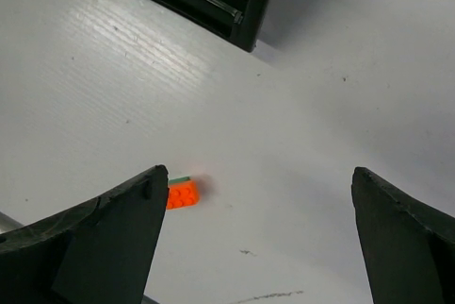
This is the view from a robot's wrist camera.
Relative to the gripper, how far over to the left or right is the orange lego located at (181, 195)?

Left by 6.1 centimetres.

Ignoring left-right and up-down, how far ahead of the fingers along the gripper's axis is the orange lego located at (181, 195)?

5.3 centimetres.

